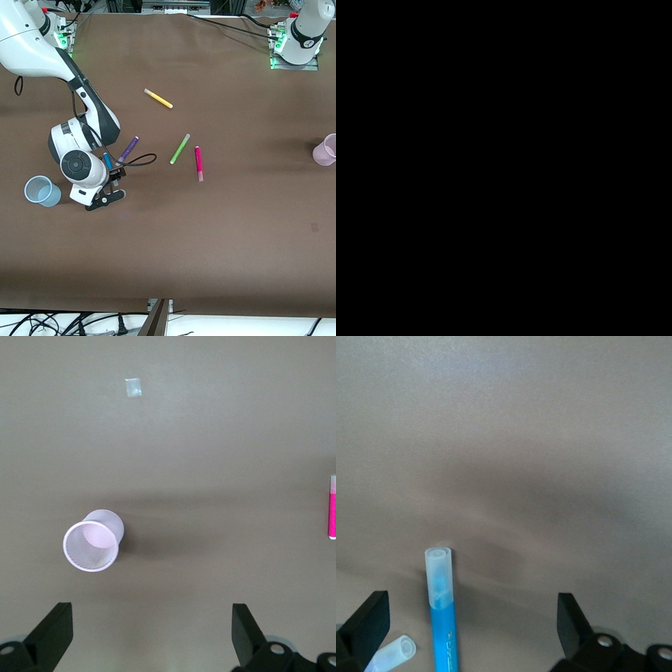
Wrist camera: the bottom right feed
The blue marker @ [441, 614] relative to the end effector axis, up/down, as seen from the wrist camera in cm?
down by 1.5 cm

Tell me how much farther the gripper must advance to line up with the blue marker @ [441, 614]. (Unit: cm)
1.2 cm

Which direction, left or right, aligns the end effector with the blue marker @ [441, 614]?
left

